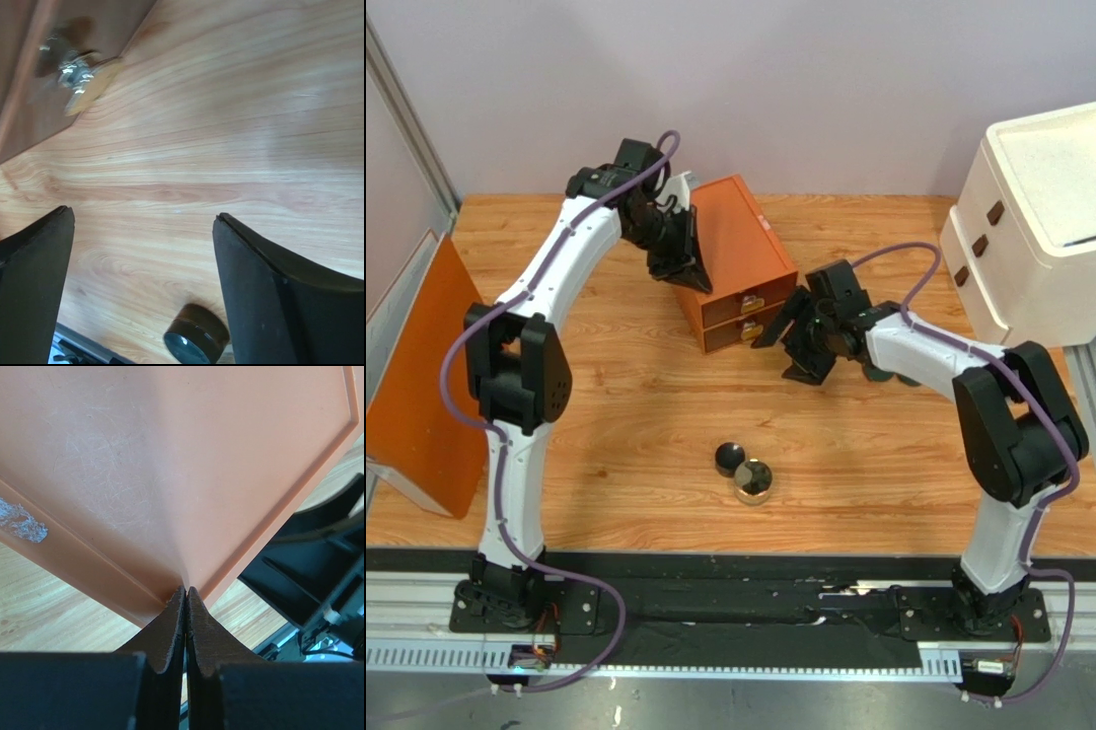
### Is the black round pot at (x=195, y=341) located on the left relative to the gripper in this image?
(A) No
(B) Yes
(A) No

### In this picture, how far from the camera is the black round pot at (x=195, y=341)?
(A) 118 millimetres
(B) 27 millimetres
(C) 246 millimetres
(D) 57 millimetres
(C) 246 millimetres

